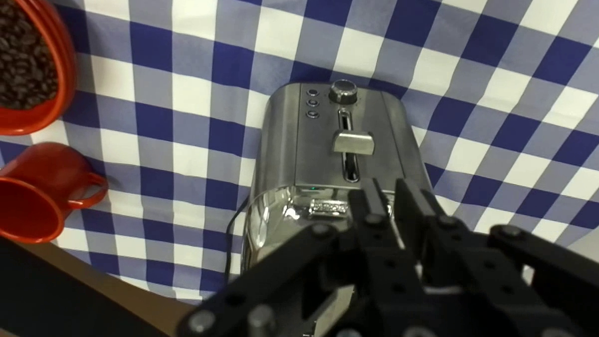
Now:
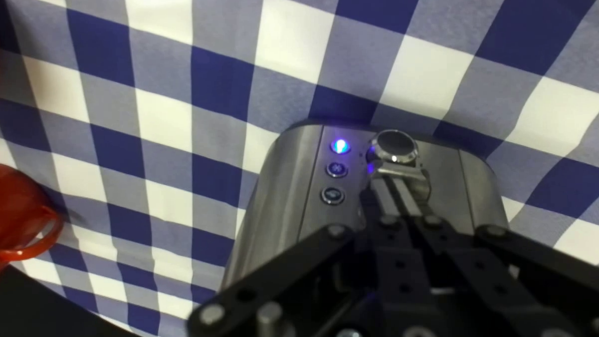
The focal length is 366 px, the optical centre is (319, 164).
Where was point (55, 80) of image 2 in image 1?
[113, 71]
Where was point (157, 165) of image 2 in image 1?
[183, 129]
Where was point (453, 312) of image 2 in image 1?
on the gripper
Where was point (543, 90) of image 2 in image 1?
[424, 56]
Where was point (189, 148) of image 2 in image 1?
[208, 113]
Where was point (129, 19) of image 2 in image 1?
[173, 26]
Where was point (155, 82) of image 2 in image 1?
[187, 67]
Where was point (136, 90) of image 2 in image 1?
[173, 74]
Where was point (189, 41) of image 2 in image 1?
[213, 38]
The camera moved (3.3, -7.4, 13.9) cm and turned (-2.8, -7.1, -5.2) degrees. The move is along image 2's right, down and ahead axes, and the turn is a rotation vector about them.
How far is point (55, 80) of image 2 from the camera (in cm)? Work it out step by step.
Same point in image 1: (113, 71)
Lens distortion: small
Without the rotation = (113, 71) rotated by (2.8, 7.1, 5.2) degrees = (176, 42)
Disparity in x = 176 - 55 = 121 px
Pixels from centre = 176 - 319 = -143 px
Depth = (focal length * move right - pixels from centre * move ahead) / disparity = (366 * 3.3 - (-143) * 13.9) / 121 = (1207.8 - (-1987.7)) / 121 = 3195.5 / 121 = 26.4 cm
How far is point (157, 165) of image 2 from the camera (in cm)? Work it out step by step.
Same point in image 1: (183, 129)
Lens distortion: small
Without the rotation = (183, 129) rotated by (2.8, 7.1, 5.2) degrees = (236, 103)
Disparity in x = 236 - 157 = 79 px
Pixels from centre = 236 - 319 = -83 px
Depth = (focal length * move right - pixels from centre * move ahead) / disparity = (366 * 3.3 - (-83) * 13.9) / 79 = (1207.8 - (-1153.7)) / 79 = 2361.5 / 79 = 29.9 cm
